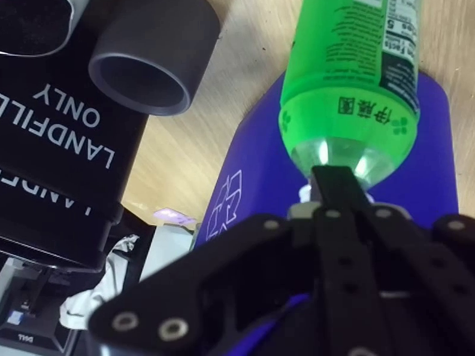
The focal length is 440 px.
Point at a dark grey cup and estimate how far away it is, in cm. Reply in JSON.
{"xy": [157, 33], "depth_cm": 33.1}
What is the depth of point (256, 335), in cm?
11.3
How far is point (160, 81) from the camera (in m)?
0.387
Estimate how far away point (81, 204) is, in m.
0.381
